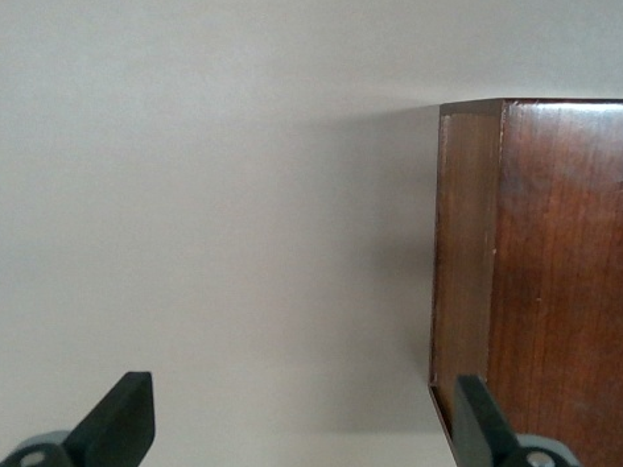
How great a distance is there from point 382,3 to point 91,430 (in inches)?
20.78

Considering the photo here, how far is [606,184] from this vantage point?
1.206ft

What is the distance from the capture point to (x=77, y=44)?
558 mm

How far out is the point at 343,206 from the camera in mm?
590

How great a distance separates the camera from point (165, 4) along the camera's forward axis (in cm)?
54.7

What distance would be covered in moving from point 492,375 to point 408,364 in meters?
0.235

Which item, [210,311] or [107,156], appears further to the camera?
[210,311]

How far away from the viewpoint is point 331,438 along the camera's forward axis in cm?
65.5

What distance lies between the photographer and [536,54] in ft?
1.795

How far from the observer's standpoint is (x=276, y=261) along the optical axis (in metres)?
0.606

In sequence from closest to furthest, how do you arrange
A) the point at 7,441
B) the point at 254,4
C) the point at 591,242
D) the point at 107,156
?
1. the point at 591,242
2. the point at 254,4
3. the point at 107,156
4. the point at 7,441

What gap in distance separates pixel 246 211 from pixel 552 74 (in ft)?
1.245

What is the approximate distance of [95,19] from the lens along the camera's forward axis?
55.2 centimetres

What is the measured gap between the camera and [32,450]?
0.129m

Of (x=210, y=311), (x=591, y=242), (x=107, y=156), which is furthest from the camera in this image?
(x=210, y=311)

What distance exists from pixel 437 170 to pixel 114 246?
15.13 inches

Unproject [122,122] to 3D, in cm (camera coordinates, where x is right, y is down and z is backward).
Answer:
(-21.1, -12.5, -57.5)

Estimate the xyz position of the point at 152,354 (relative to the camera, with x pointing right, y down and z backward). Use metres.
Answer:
(-0.192, 0.146, -0.635)

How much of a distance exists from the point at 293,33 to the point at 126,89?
195 mm

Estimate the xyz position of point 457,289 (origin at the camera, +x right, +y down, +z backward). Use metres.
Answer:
(0.141, 0.054, -0.490)

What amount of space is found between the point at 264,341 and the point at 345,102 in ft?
0.979

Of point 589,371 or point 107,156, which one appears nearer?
point 589,371

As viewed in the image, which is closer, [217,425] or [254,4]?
[254,4]
